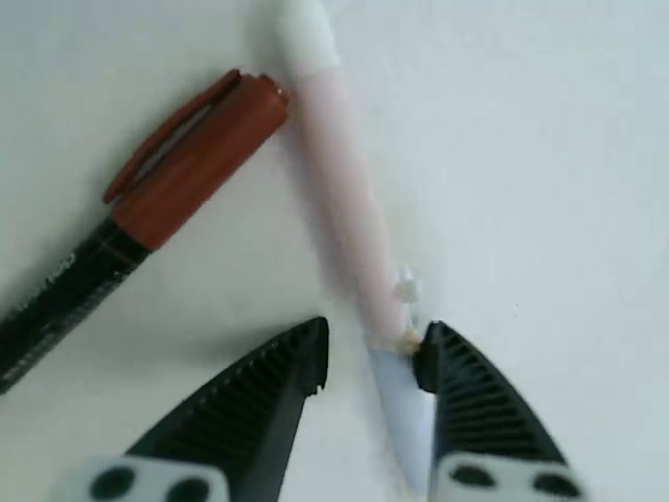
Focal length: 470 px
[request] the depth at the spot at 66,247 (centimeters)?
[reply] About 10.3 cm.
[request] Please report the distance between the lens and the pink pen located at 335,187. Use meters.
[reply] That's 0.116 m.
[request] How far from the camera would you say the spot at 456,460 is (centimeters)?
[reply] The camera is 7.8 cm from the spot at 456,460.
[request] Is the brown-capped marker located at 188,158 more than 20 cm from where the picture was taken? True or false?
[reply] false
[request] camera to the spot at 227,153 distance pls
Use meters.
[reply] I'd say 0.102 m.
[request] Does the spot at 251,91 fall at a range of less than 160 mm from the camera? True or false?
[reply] true
